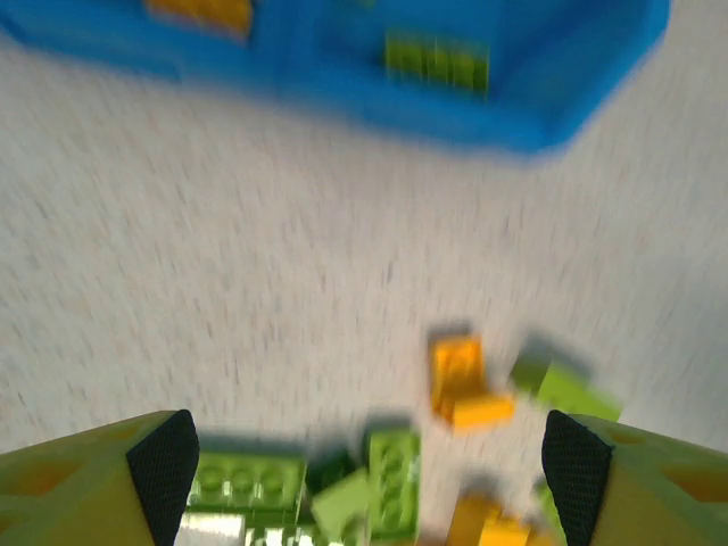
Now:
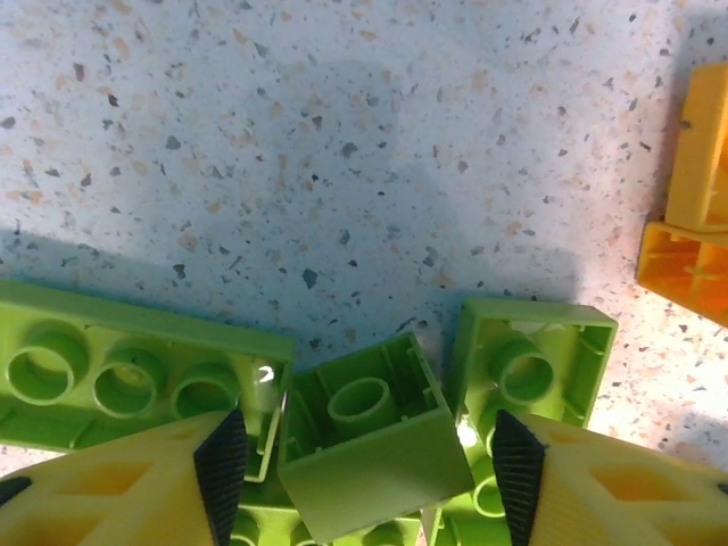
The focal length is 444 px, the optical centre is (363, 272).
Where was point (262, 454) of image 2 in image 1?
[295, 510]
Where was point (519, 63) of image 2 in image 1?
[374, 349]
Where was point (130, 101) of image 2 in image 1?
[243, 379]
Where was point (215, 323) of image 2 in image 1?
[273, 457]
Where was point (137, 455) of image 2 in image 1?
on the gripper
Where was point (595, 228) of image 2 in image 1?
[411, 399]
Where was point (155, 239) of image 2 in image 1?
[249, 427]
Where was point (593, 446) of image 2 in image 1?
on the gripper
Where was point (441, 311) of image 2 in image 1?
[359, 440]
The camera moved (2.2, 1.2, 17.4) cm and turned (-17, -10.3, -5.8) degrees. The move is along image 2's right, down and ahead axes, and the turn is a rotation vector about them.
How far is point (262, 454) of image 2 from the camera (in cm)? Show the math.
Match in image 1: (295, 510)
Lens distortion: small
Without the rotation = (295, 510) rotated by (17, 10.3, 5.8) degrees = (364, 355)
Disparity in x = 364 - 262 = 102 px
Pixels from centre = 364 - 363 = 1 px
Depth = (focal length * move right - pixels from centre * move ahead) / disparity = (444 * 2.2 - 1 * 17.4) / 102 = (976.8 - 17.4) / 102 = 959.4 / 102 = 9.4 cm
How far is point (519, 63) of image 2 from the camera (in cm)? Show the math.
Match in image 1: (374, 349)
Lens distortion: small
Without the rotation = (374, 349) rotated by (17, 10.3, 5.8) degrees = (454, 221)
Disparity in y = 221 - 63 = 158 px
Pixels from centre = 221 - 272 = -51 px
Depth = (focal length * move down - pixels from centre * move ahead) / disparity = (444 * 1.2 - (-51) * 17.4) / 158 = (532.8 - (-887.4)) / 158 = 1420.2 / 158 = 9.0 cm
